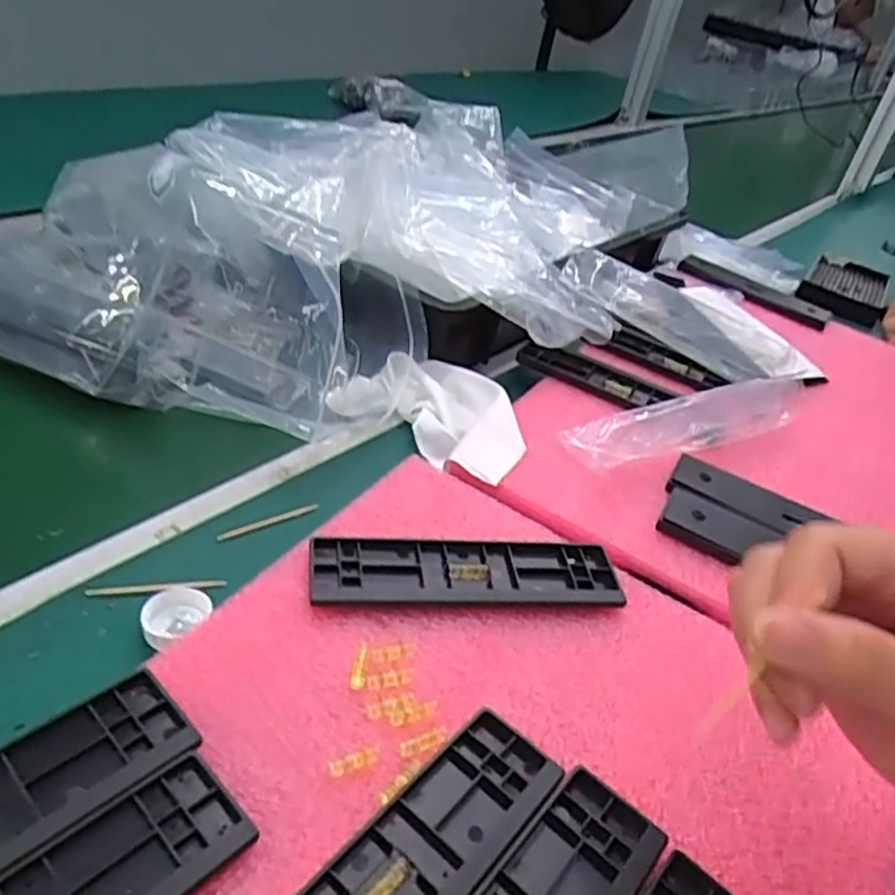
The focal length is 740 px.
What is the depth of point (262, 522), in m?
0.41
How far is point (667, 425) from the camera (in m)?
0.52
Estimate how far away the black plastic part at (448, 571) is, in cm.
37.7
